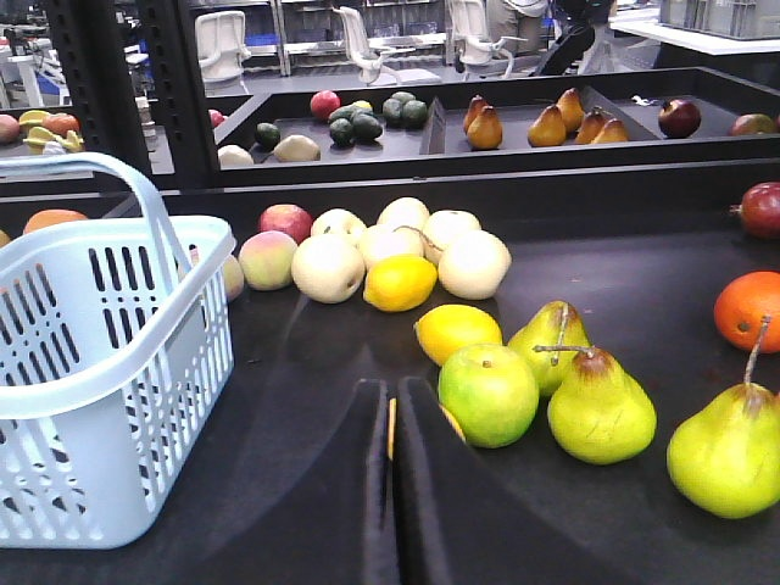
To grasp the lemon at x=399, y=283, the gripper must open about 79 millimetres.
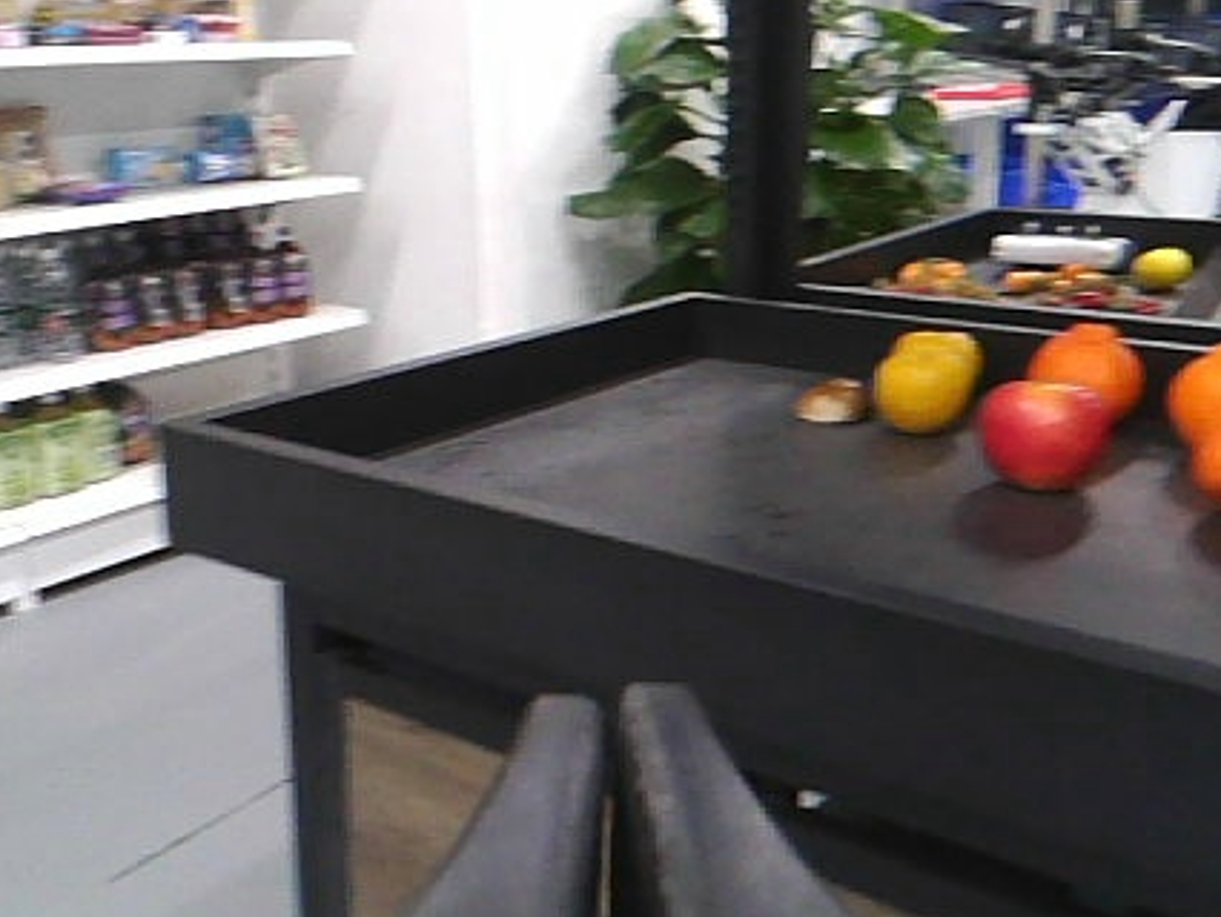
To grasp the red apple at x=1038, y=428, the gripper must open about 93 millimetres.
